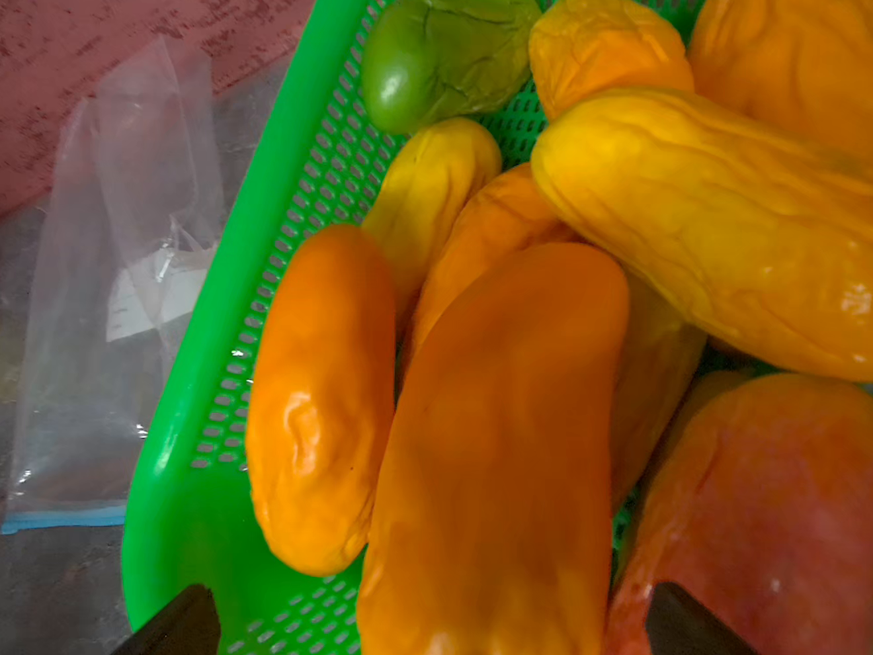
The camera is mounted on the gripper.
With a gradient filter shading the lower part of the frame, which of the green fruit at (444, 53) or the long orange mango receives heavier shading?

the long orange mango

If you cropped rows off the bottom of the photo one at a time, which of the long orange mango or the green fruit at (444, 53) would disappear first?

the long orange mango

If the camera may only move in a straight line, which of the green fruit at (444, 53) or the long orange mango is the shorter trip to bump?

the long orange mango

